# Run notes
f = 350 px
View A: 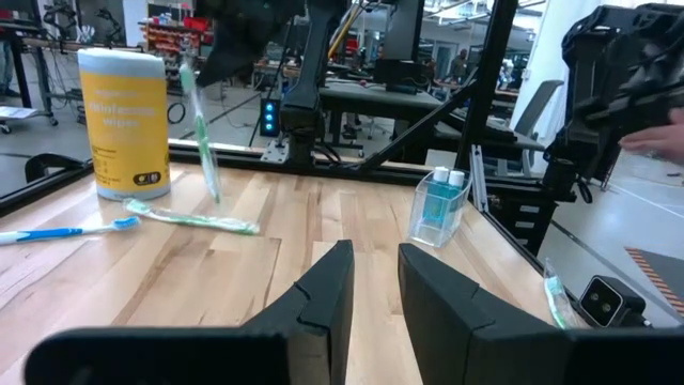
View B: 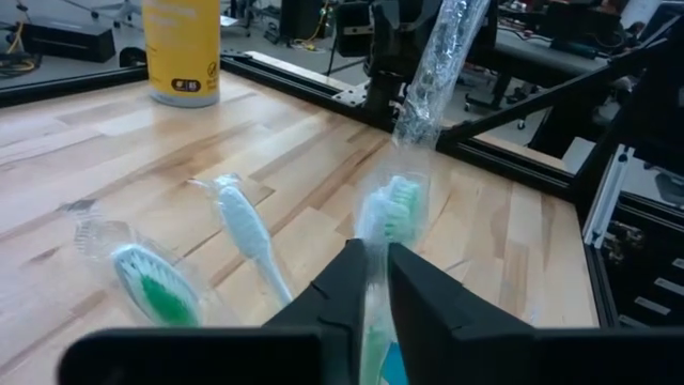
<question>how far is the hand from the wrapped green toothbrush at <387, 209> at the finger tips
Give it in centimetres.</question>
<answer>2.3 cm</answer>
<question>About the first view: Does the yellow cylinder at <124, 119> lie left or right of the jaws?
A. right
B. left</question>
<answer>B</answer>
